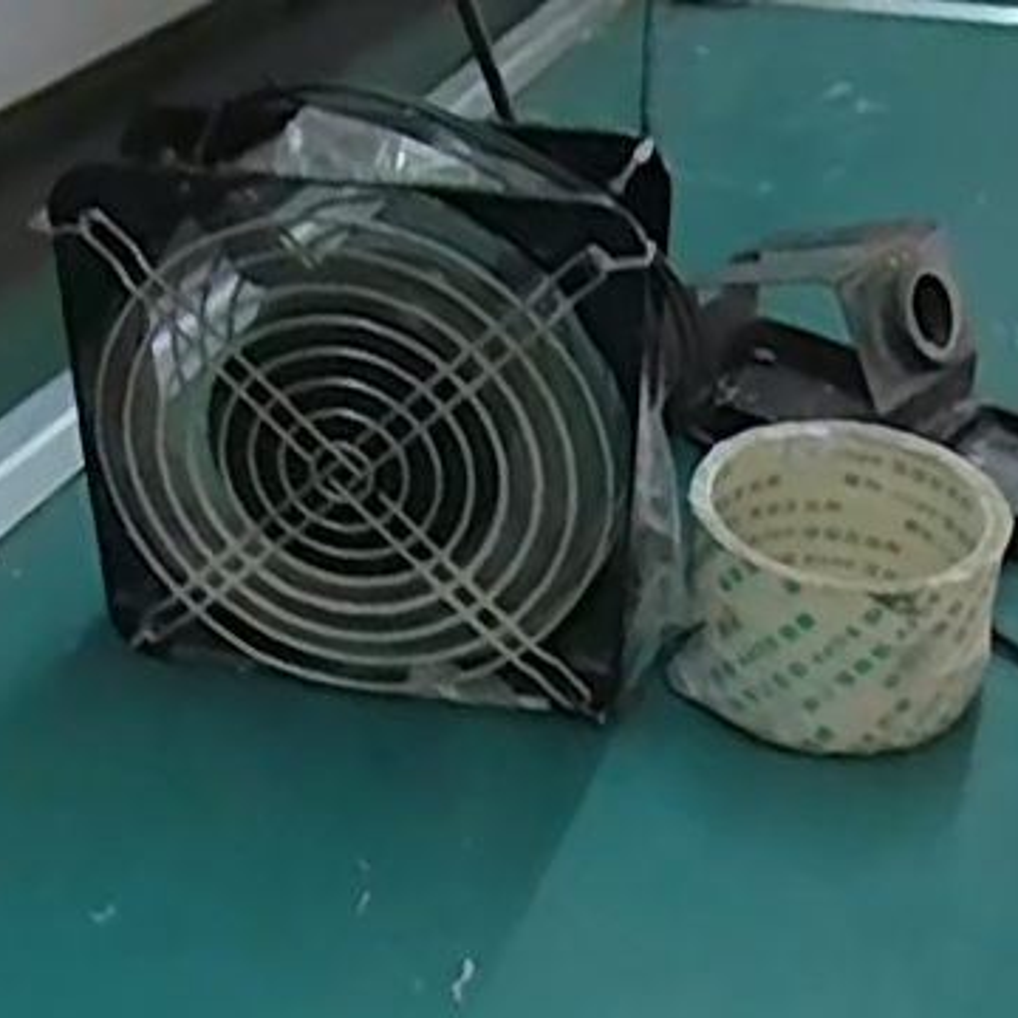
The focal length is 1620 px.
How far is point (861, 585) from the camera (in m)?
0.424
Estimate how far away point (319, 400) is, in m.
0.407
